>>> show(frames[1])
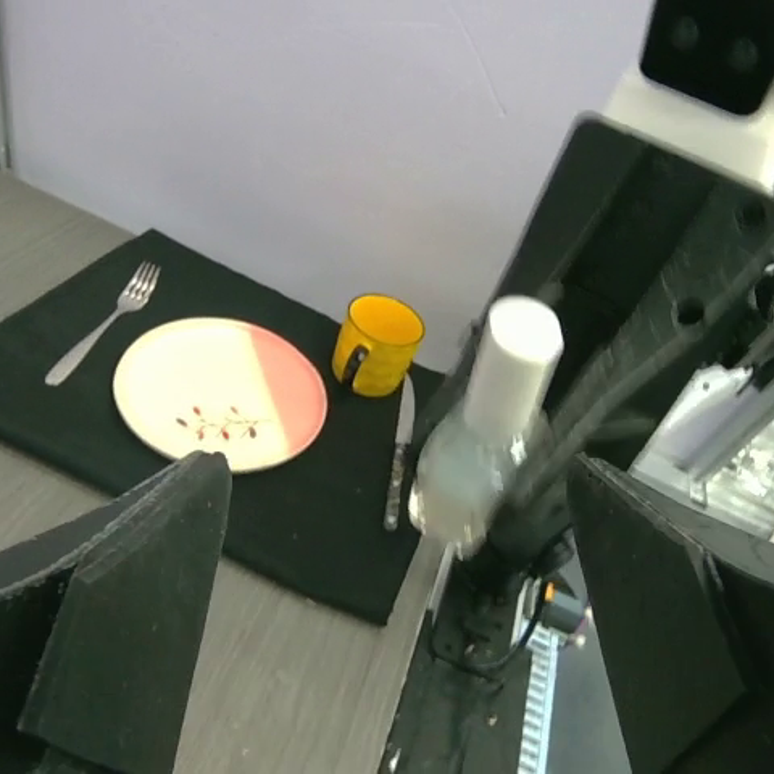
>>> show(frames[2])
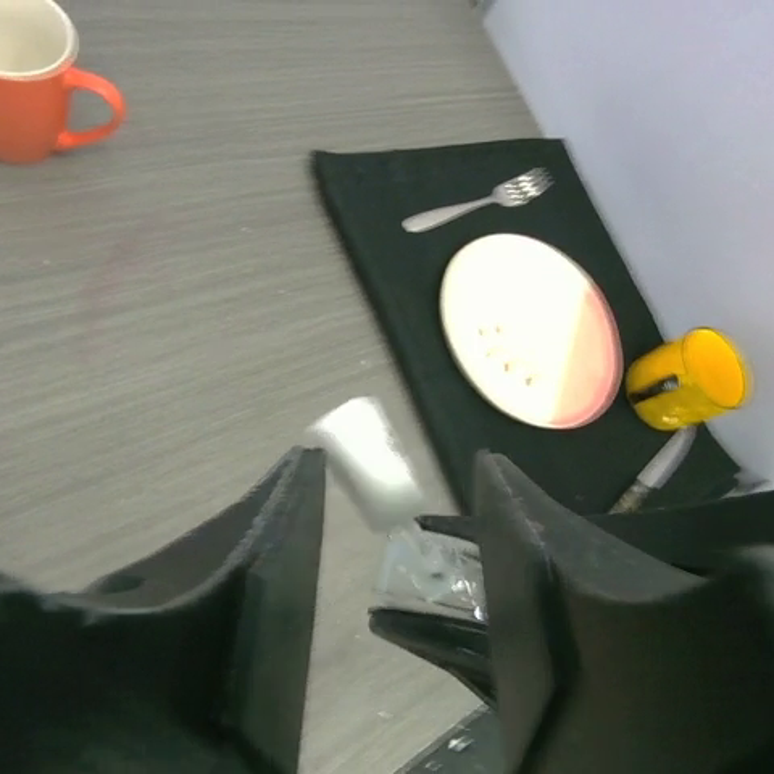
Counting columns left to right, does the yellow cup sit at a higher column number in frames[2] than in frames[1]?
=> yes
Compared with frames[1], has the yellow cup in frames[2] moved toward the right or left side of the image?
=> right
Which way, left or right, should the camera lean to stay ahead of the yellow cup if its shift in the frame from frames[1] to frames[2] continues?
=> right
